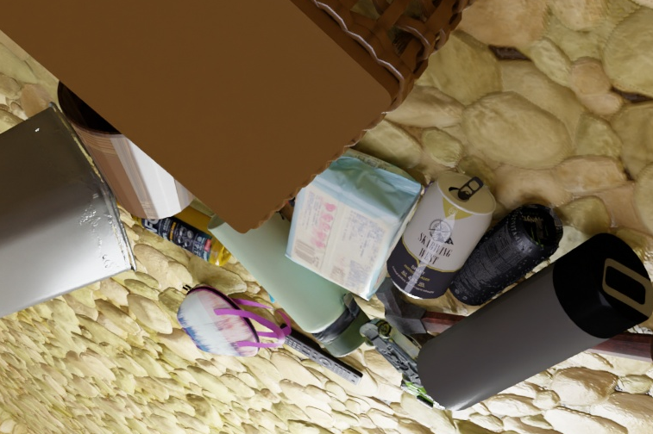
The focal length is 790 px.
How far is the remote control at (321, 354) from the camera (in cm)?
112.4
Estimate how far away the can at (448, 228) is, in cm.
73.3
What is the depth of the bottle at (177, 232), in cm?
101.7
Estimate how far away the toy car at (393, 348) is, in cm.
92.5
